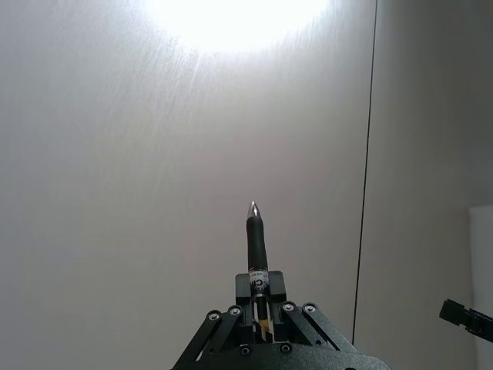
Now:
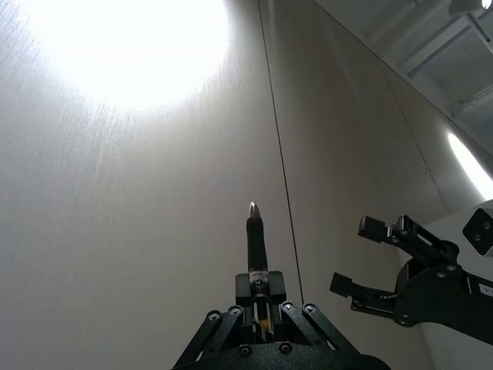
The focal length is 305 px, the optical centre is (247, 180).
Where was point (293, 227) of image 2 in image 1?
[366, 172]
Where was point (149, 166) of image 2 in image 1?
[240, 82]
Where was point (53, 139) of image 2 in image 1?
[159, 38]
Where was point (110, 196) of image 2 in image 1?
[203, 104]
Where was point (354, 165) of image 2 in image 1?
[447, 123]
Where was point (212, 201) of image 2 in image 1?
[293, 128]
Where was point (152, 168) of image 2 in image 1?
[243, 84]
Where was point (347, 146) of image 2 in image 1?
[444, 100]
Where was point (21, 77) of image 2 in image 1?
out of view
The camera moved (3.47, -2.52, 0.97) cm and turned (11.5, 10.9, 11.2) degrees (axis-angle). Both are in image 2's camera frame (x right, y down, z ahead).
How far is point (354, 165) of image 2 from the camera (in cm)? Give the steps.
Match in image 1: (447, 123)
Lens distortion: small
With the camera's turn undone = (447, 123) rotated by (-11.5, -10.9, -11.2) degrees = (362, 159)
Shift in x = 362 - 354 = 8 px, too small to triangulate
Estimated depth: about 103.5 cm
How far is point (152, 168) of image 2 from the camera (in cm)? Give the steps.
Match in image 1: (243, 84)
Lens distortion: small
With the camera's turn undone = (243, 84) rotated by (-11.5, -10.9, -11.2) degrees = (173, 154)
Shift in x = 173 - 152 = 21 px
Pixels from centre = 173 - 247 = -74 px
Depth = (focal length * move right - pixels from centre * move ahead) / shift = (305 * 3.47 - (-74) * 0.97) / 21 = (1058.35 - (-71.78)) / 21 = 1130.13 / 21 = 53.8 cm
